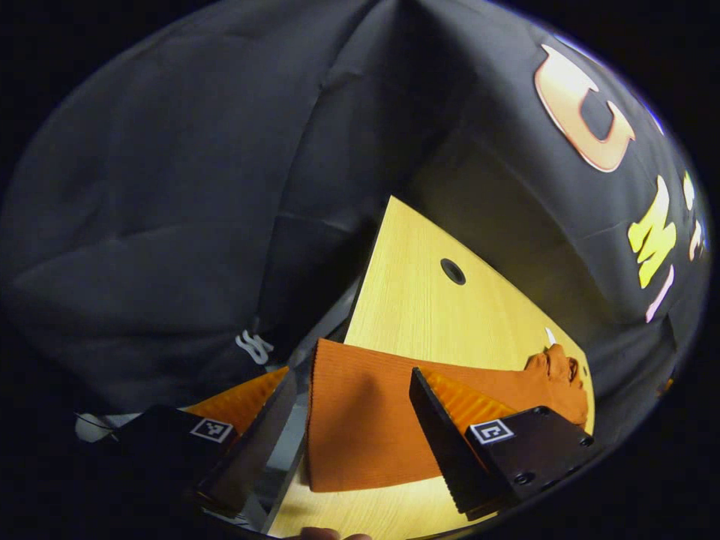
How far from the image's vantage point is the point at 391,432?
0.126 m

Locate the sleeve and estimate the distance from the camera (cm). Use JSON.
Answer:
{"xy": [361, 420], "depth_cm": 12.5}

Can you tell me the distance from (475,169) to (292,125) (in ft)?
0.983

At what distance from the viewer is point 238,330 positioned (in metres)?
0.493

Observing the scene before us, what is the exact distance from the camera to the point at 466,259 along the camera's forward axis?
41.4 cm

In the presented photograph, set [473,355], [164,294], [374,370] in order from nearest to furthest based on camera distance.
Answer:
[374,370] < [473,355] < [164,294]

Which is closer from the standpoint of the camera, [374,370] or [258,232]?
[374,370]

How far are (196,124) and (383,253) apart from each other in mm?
284

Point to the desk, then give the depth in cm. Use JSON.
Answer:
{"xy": [421, 315], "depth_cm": 23.6}

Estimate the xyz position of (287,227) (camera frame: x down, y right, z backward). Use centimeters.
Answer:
(-8.8, -13.2, -41.7)

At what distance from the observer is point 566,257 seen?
40.1cm

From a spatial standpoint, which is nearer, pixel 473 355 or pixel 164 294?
pixel 473 355

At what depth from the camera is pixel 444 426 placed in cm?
7.6

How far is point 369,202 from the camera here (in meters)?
0.439

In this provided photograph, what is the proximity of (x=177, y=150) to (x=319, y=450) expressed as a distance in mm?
335

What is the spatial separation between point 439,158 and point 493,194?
12.2 centimetres

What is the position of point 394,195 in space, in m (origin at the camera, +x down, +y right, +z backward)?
(-0.160, 0.066, -0.430)

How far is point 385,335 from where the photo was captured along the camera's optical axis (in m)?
0.194

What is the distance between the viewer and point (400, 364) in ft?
0.562
